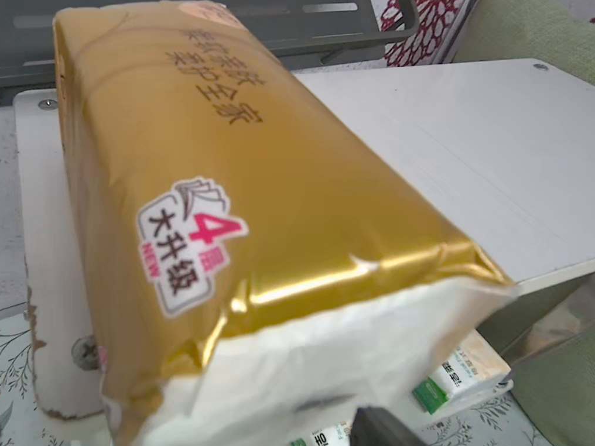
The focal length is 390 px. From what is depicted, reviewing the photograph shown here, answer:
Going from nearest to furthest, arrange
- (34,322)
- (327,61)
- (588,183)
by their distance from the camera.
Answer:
1. (34,322)
2. (588,183)
3. (327,61)

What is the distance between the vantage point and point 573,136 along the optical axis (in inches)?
12.88

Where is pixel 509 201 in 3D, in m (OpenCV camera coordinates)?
(0.104, -0.011, 0.245)

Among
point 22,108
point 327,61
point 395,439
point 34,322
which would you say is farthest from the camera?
point 327,61

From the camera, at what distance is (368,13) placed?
0.404 meters

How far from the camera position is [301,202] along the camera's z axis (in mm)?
97

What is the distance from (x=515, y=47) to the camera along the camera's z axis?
21.25 inches

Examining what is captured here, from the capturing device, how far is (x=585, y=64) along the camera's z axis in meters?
0.499

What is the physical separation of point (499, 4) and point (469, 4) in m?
0.087

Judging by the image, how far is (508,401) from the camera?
61.5 cm

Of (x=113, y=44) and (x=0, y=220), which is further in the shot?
(x=0, y=220)

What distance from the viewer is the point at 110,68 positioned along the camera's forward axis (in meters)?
0.120

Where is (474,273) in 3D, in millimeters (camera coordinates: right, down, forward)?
(38, 10, 105)

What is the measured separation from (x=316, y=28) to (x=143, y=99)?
292 mm

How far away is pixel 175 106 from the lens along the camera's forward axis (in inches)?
4.44

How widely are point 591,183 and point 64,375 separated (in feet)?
0.977

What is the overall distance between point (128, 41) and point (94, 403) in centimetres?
12.1

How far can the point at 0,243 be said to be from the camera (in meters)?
0.396

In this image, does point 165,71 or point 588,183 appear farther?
point 588,183

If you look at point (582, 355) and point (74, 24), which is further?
point (582, 355)

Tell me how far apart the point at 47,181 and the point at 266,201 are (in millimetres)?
133

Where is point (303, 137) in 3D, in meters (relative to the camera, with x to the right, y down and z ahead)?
(0.001, -0.023, 0.118)
